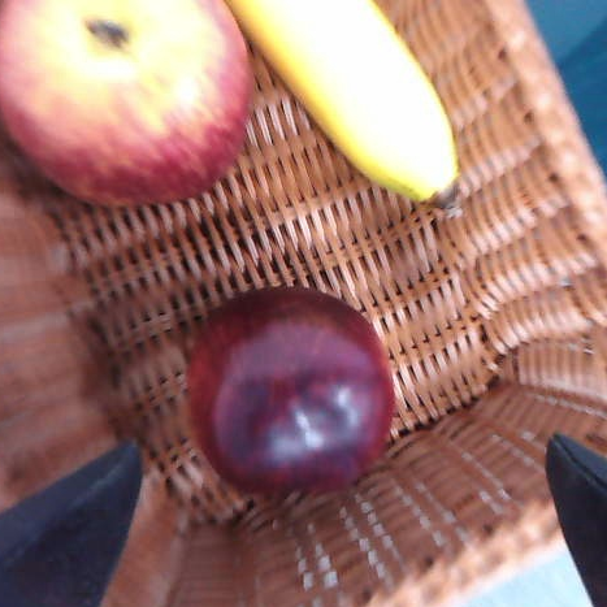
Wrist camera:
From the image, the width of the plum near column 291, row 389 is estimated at 5.8 centimetres.
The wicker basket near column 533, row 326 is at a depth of 20.8 centimetres.
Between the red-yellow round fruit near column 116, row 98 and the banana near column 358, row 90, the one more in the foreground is the red-yellow round fruit.
